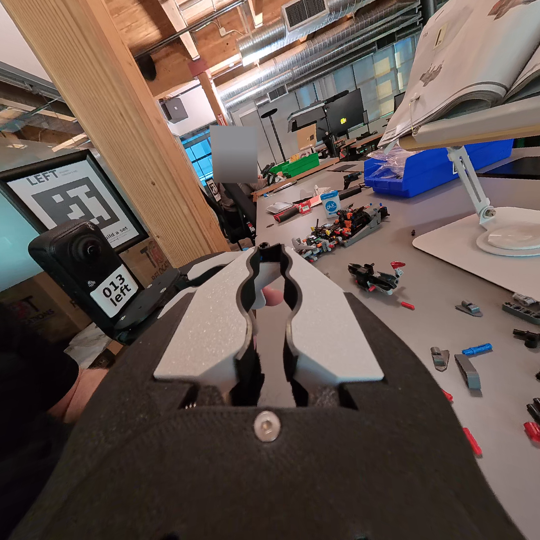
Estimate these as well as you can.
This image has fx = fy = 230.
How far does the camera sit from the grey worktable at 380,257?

41.0 centimetres

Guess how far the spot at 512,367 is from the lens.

19.1 centimetres

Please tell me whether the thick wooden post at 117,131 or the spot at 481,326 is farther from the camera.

the thick wooden post at 117,131

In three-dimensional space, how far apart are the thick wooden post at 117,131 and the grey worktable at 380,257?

74.5 centimetres

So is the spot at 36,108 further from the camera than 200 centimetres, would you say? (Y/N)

Y

